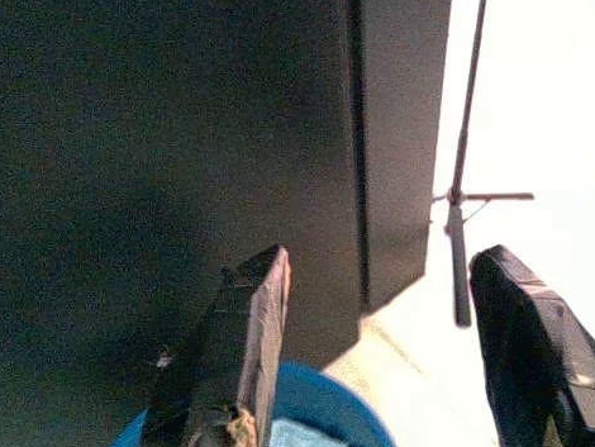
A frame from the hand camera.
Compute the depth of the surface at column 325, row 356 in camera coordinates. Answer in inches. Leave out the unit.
33.0
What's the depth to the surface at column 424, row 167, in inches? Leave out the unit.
30.3
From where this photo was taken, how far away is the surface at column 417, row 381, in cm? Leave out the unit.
82.0
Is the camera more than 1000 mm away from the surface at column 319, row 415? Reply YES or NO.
NO
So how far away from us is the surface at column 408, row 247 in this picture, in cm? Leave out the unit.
85.6
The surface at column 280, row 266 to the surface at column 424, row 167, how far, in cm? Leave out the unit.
70.5
